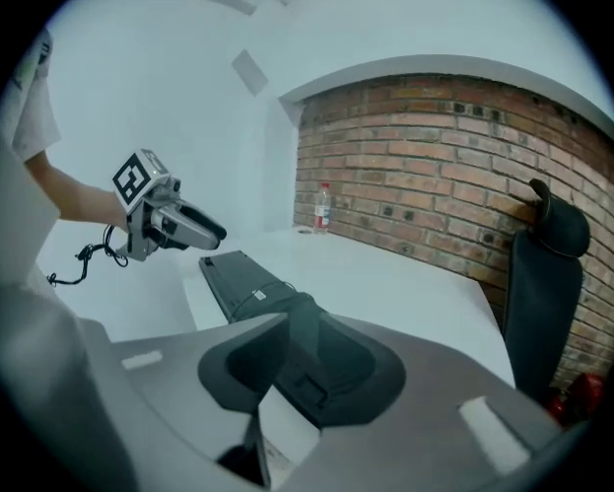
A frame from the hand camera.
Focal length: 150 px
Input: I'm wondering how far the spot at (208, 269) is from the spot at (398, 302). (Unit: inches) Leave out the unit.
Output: 16.1
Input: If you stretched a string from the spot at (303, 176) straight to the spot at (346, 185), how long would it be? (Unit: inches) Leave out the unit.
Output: 10.3
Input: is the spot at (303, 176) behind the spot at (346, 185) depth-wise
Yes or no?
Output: yes
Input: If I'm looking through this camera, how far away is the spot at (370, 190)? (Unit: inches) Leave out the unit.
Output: 21.3
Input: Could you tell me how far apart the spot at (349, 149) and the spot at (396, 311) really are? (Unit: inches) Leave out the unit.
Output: 24.1
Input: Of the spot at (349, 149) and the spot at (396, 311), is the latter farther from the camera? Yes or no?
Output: no
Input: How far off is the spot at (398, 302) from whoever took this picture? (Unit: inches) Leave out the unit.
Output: 10.5
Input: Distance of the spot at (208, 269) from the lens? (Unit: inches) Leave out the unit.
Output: 11.5
